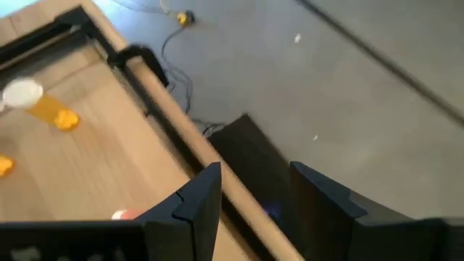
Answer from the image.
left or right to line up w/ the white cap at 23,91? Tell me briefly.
Left, that's it.
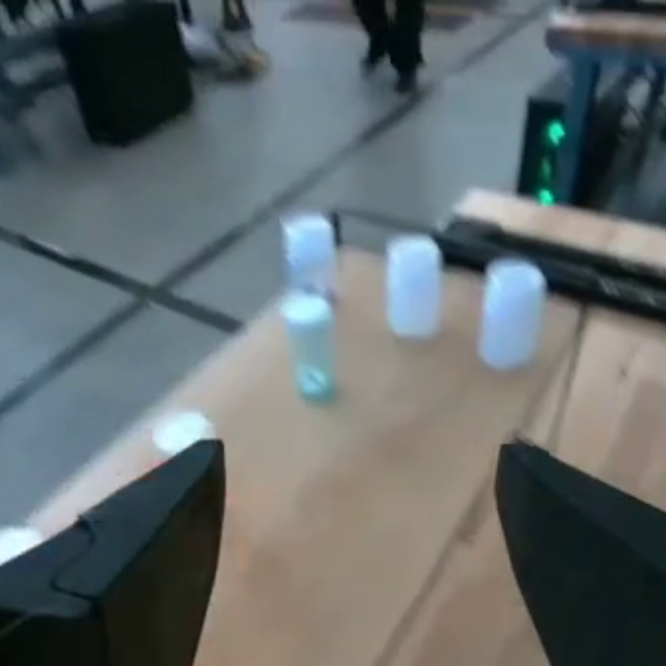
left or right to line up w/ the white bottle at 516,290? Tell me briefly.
Right, that's it.
